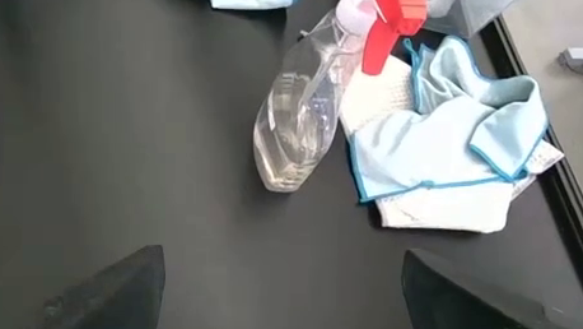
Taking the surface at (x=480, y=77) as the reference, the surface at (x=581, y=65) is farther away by 1561 mm.
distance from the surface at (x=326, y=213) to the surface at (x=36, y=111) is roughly 333 mm
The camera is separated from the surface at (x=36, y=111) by 414 mm.
